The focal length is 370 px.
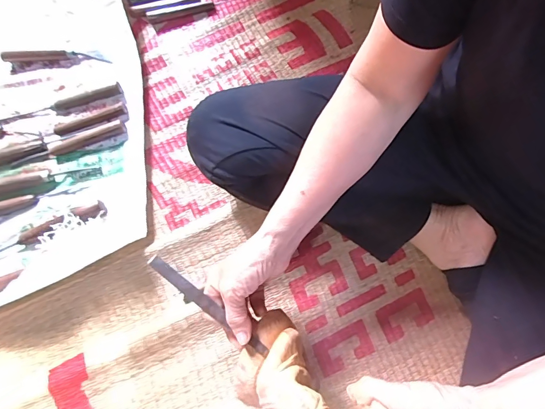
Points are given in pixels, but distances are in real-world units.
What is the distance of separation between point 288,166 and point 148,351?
30.5 cm

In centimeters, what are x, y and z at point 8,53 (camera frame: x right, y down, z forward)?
(-40.2, -23.6, 59.2)

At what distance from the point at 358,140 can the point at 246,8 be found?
38.1 cm

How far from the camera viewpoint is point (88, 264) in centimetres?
53.8

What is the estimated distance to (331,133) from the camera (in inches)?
14.22

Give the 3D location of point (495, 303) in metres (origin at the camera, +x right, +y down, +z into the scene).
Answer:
(0.246, 0.108, 0.387)

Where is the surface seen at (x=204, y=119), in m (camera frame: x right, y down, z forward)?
(-0.079, -0.104, 0.442)

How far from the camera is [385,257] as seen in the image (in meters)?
0.488

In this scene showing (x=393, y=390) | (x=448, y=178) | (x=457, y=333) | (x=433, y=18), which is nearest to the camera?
(x=433, y=18)

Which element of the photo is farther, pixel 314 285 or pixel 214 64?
pixel 214 64

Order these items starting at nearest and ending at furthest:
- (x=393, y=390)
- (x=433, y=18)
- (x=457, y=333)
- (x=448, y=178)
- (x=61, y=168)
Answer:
(x=433, y=18) < (x=393, y=390) < (x=448, y=178) < (x=457, y=333) < (x=61, y=168)

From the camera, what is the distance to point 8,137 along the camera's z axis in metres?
0.578

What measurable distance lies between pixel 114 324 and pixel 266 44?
1.530 ft

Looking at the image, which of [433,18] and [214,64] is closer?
[433,18]

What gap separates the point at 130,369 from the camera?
1.686ft

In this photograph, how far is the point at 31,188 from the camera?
560 mm

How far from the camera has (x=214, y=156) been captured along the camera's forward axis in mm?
431

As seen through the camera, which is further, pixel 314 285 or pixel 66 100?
pixel 66 100

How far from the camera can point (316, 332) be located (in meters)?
0.502

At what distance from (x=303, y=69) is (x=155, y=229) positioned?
13.05 inches

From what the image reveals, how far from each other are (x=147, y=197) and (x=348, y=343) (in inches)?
13.69

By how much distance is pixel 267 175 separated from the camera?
1.431 feet

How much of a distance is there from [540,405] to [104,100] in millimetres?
640
